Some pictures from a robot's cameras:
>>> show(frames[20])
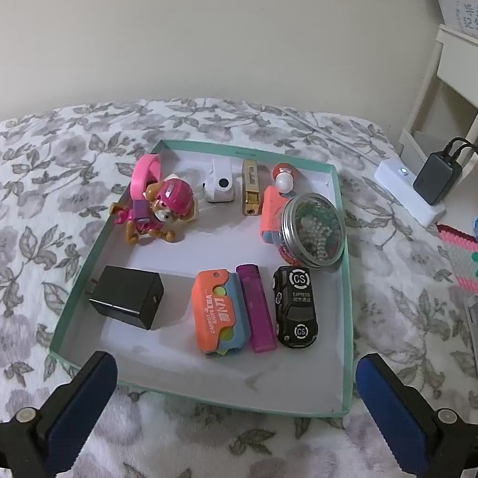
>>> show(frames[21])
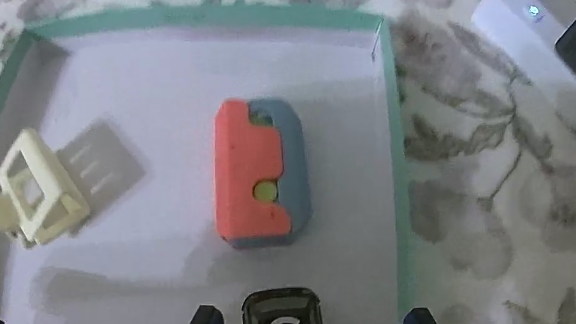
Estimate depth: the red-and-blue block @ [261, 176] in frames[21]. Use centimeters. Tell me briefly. Approximately 16.5 centimetres.
